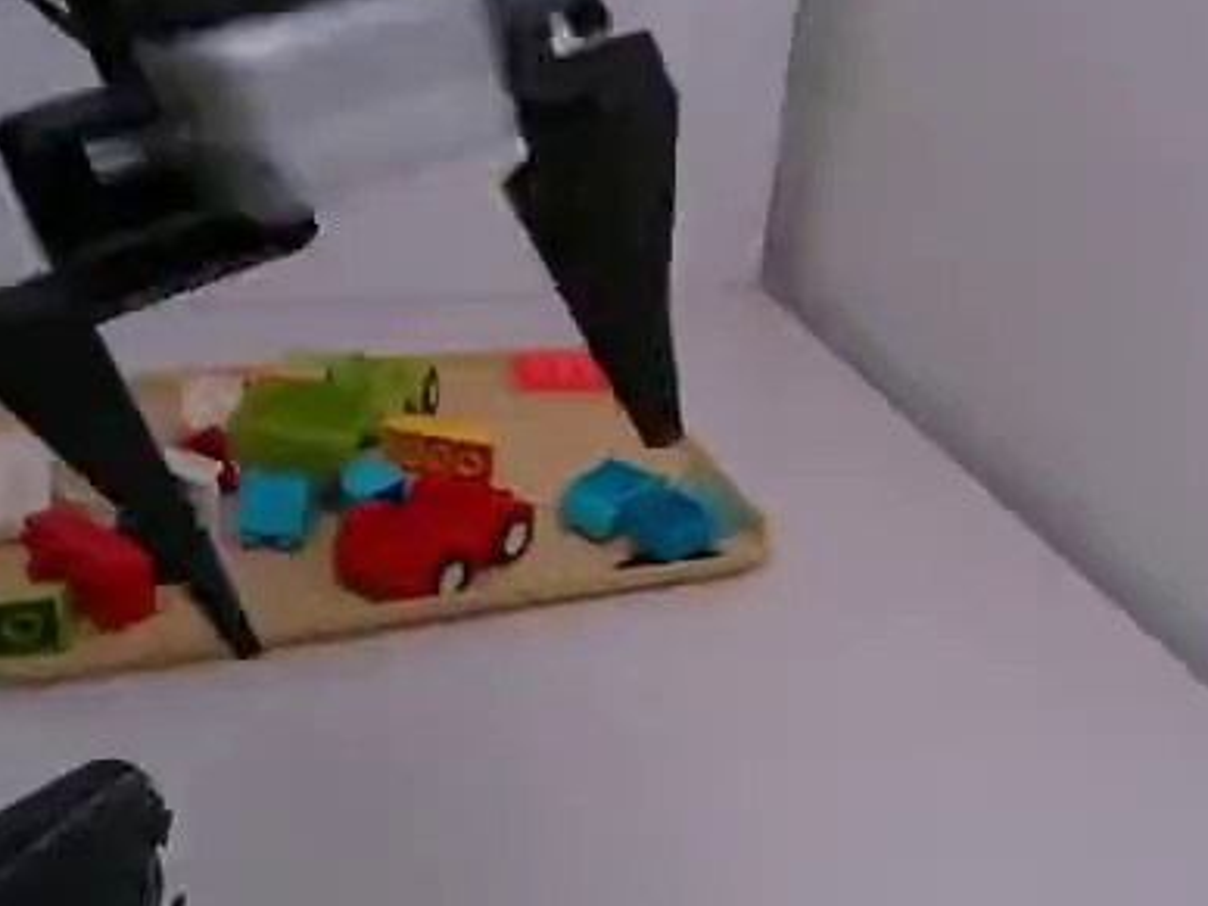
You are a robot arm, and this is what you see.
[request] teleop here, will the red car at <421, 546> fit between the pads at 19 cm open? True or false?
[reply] True.
